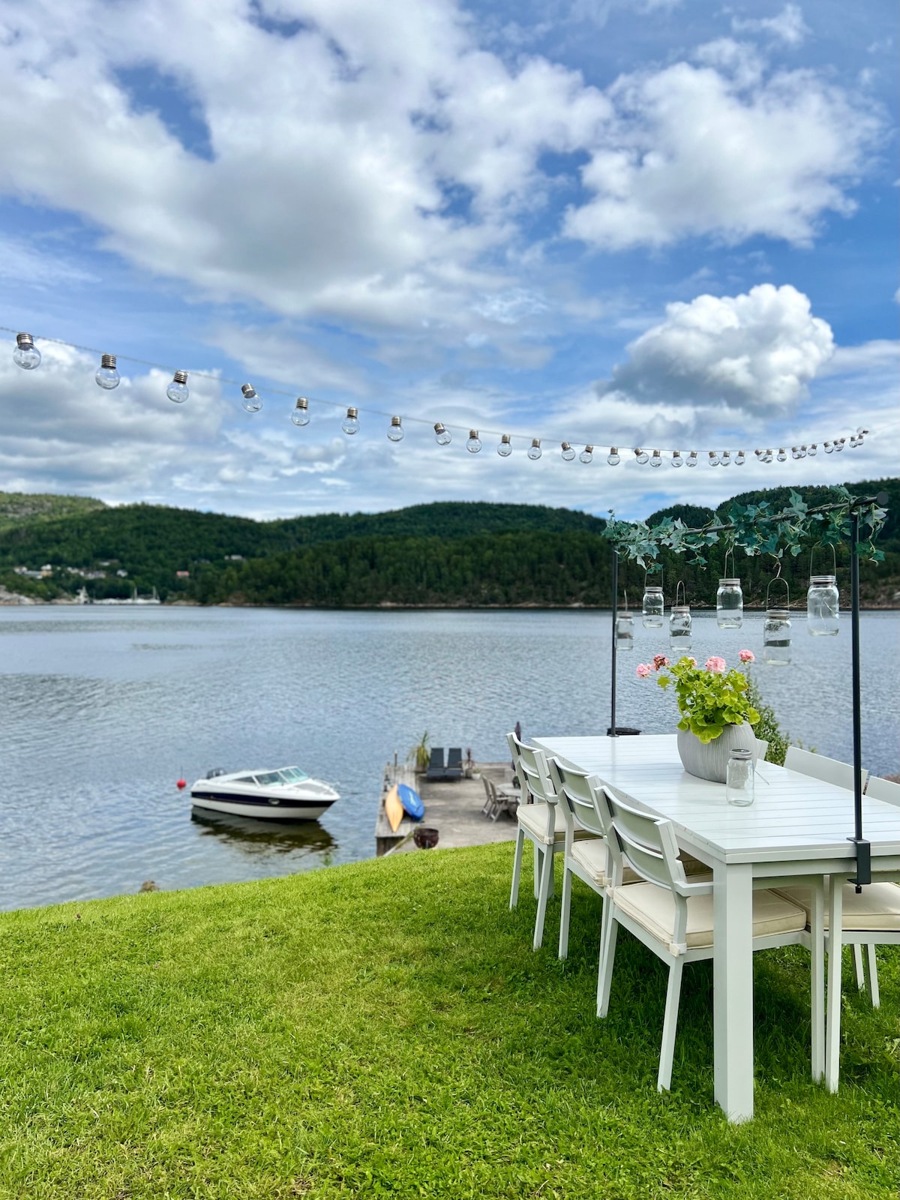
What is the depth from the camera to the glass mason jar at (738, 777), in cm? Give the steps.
Edge pixels: (740, 748), (740, 806)
Physical span parallel to the image plane ≈ 29.2 cm
Span in pixels = 806 - 748 = 58 px
Focal length ≈ 700 px
Distance from the camera = focal length * physical span / span in pixels = 700 * 29.2 / 58 = 352.4 cm
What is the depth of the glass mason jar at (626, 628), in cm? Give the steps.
Edge pixels: (625, 611), (624, 650)
Physical span parallel to the image plane ≈ 31.9 cm
Span in pixels = sqrt((625 - 624)^2 + (650 - 611)^2) = 39 px
Distance from the camera = focal length * physical span / span in pixels = 700 * 31.9 / 39 = 572.6 cm
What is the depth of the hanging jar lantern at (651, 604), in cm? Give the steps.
Edge pixels: (653, 585), (653, 628)
Physical span parallel to the image plane ≈ 30.7 cm
Span in pixels = 628 - 585 = 43 px
Distance from the camera = focal length * physical span / span in pixels = 700 * 30.7 / 43 = 499.8 cm
